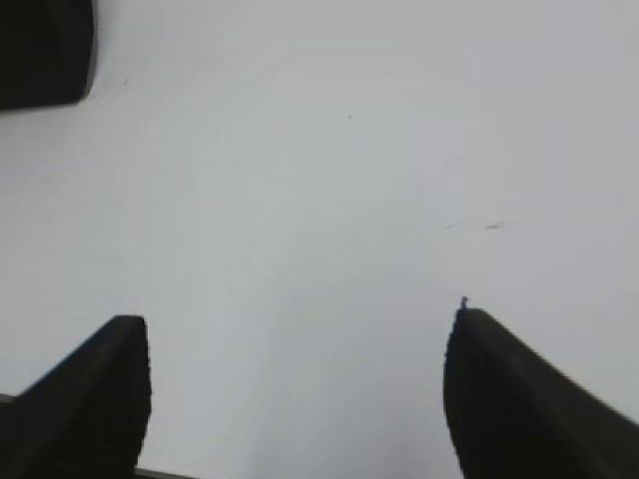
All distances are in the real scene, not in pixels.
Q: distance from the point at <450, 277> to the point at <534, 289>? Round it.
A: Approximately 5 cm.
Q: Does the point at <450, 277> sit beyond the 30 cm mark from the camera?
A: Yes.
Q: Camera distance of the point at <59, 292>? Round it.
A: Approximately 36 cm.
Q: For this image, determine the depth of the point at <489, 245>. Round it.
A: Approximately 40 cm.
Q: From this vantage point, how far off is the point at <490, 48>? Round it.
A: Approximately 50 cm.
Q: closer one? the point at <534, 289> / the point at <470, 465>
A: The point at <470, 465>.
